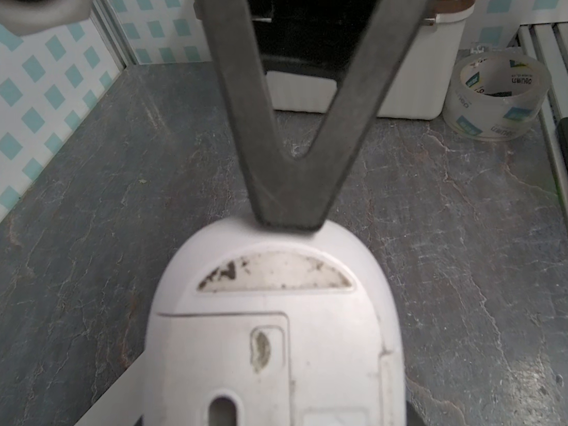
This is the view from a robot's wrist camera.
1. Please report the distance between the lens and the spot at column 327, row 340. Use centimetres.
I'd estimate 7.0 centimetres.
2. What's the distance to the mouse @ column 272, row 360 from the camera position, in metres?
0.068 metres.
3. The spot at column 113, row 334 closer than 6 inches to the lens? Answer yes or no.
no
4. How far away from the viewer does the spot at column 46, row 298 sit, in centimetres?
The spot at column 46, row 298 sits about 39.7 centimetres away.
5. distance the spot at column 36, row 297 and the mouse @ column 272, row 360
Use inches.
Straight line: 17.7 inches.
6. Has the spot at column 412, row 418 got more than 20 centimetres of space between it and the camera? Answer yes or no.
no
